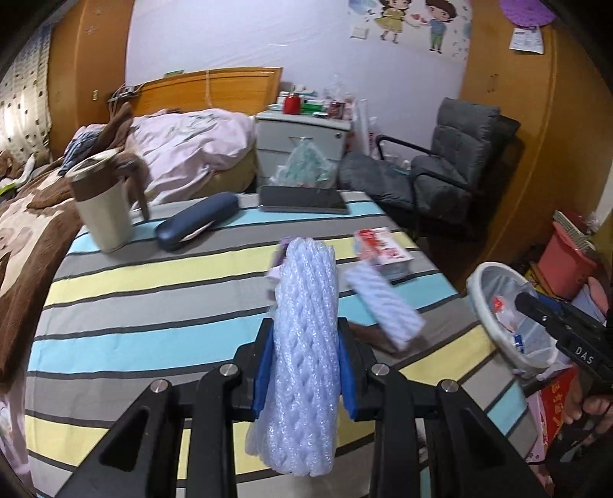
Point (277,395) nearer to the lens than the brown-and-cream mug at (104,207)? yes
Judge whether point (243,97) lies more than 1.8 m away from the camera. no
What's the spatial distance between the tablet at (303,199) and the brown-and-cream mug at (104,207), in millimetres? 322 mm
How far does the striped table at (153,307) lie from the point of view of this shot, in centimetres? 21.6 cm
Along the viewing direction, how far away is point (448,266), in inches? 37.5 in
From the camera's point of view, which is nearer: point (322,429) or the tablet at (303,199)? point (322,429)
